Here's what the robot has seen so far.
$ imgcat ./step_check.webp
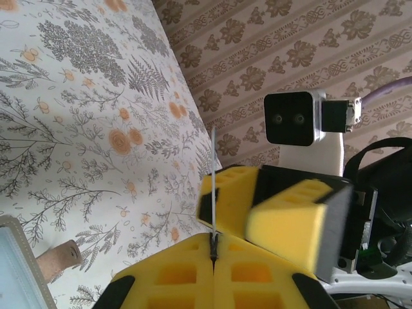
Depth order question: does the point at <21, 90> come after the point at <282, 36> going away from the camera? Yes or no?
No.
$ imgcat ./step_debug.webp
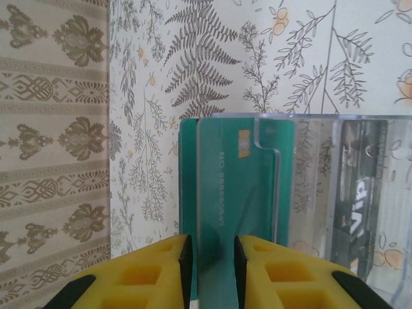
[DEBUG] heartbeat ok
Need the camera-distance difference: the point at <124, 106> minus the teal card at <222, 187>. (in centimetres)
24.6 cm farther.
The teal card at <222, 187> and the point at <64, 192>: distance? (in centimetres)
Around 36.6 cm.
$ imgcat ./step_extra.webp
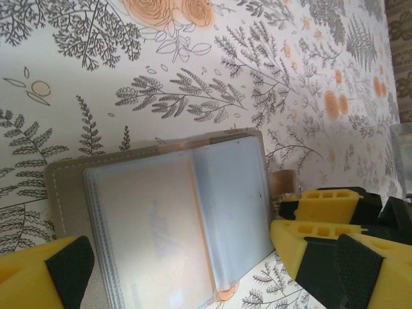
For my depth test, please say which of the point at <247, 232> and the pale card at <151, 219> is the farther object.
Farther: the point at <247, 232>
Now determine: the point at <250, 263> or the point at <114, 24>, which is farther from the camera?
My answer is the point at <250, 263>.
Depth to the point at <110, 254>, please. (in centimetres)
It's roughly 12.5 cm from the lens.
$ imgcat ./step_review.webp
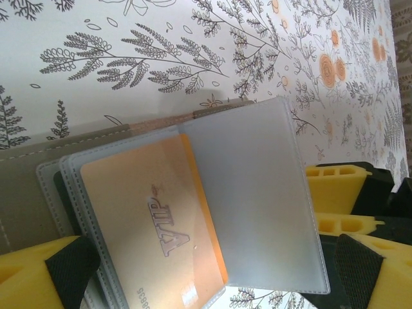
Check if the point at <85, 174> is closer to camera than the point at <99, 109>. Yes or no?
Yes.
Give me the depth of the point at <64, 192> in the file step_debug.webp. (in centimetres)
Estimated at 38.0 cm.
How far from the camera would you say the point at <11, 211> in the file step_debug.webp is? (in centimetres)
Approximately 33.4 cm.
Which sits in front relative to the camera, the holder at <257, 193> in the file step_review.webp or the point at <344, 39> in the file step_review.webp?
The closer one is the holder at <257, 193> in the file step_review.webp.
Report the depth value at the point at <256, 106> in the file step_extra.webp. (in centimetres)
I'd say 22.0 cm.
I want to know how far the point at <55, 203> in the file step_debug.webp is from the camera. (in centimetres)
About 37.3 cm.
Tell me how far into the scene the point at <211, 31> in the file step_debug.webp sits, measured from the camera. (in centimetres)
About 23.2 cm from the camera.
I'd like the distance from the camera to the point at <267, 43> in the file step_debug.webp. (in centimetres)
Looks like 19.7 cm.
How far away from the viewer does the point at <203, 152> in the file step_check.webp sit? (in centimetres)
Close to 60.6 cm.
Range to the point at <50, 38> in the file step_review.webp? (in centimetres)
The camera is 10.4 cm from the point at <50, 38> in the file step_review.webp.
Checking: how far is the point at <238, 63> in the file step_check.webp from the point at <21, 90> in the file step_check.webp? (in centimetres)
About 54.4 cm apart.
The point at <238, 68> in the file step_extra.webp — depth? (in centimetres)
About 20.8 cm.
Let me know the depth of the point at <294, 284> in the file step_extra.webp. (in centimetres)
Somewhere near 23.2 cm.
